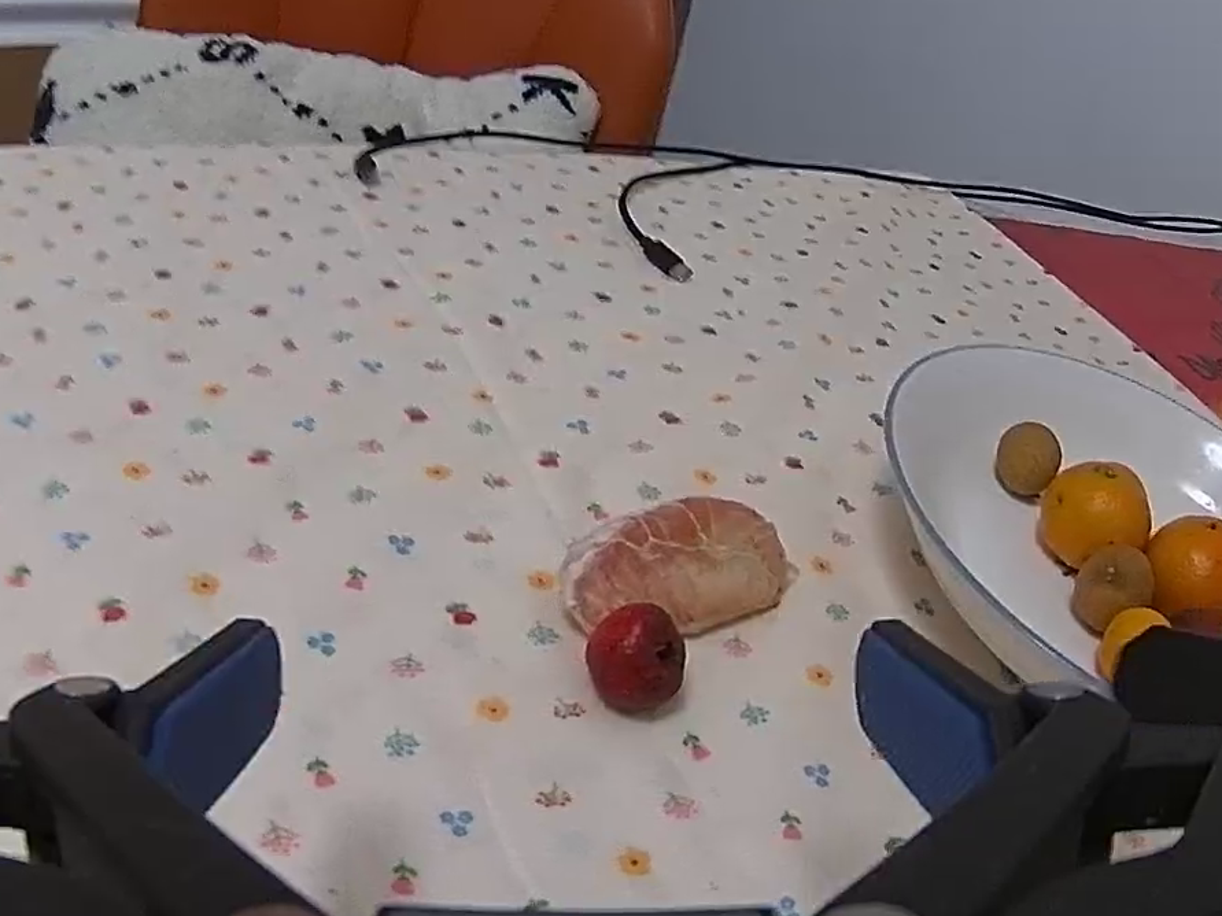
Question: which way must the white plate @ x=952, y=401 travel sideways to end up centred in the photo?
Answer: left

Question: The small red fruit @ x=632, y=654 doesn't move. Which way, right or left, does the small round tan fruit @ x=1112, y=580 need to travel in the image to reach it?
Answer: left

Question: If a person carried the small red fruit @ x=632, y=654 to the white plate @ x=952, y=401, would they be moving it farther from the camera or closer to the camera?
Answer: farther

Question: On screen, must the white plate @ x=952, y=401 move down or up to reach the small round tan fruit @ x=1112, y=580?
Answer: down

Question: So the gripper opens to 42 millimeters. Is the small red fruit @ x=632, y=654 too wide for it?
Answer: No

Question: vertically in the picture, does the white plate @ x=952, y=401 go down or up to reach the small red fruit @ x=632, y=654?
Answer: down

